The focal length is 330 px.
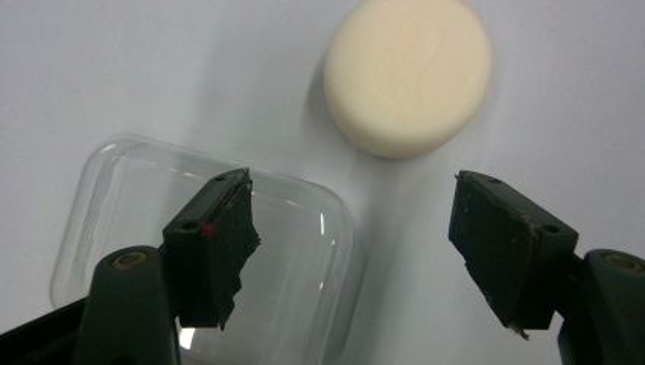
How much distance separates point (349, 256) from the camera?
0.159 meters

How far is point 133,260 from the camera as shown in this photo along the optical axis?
6.7cm

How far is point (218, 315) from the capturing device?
72 millimetres

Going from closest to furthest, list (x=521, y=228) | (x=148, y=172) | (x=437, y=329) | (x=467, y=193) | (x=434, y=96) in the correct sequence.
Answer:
(x=521, y=228), (x=467, y=193), (x=434, y=96), (x=437, y=329), (x=148, y=172)

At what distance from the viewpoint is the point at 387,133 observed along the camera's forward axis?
123 millimetres

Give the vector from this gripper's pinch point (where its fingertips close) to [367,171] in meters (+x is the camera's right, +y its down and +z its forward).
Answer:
(0.012, -0.013, 0.046)

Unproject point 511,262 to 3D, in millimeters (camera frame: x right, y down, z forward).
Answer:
(42, 18, 73)

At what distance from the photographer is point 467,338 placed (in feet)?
0.493

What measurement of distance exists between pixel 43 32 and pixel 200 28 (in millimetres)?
95

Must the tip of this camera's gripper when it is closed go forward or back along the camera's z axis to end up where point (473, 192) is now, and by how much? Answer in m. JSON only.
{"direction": "back", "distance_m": 0.025}

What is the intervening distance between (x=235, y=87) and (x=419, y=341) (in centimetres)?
15.4

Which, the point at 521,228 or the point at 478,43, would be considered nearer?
the point at 521,228

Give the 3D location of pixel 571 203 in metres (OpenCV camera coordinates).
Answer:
(0.112, 0.009, 0.147)

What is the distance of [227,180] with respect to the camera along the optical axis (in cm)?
9.3

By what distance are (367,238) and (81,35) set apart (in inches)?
7.58

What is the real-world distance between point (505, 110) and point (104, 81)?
0.208m

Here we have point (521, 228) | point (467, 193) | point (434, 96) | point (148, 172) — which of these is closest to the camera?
point (521, 228)

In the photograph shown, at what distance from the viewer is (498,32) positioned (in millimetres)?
155

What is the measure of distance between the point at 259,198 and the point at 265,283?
1.66 inches

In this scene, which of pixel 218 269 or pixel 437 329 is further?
pixel 437 329

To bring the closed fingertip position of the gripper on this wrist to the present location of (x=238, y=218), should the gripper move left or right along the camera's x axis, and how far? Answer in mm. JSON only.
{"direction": "left", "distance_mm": 32}

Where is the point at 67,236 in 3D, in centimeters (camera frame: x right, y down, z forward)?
(-13.9, 2.9, 17.8)

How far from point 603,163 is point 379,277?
0.113 meters

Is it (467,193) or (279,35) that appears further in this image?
(279,35)

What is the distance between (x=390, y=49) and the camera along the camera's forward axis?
12.4 centimetres

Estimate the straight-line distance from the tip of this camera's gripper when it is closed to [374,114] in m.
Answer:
0.036

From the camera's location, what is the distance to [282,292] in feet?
0.530
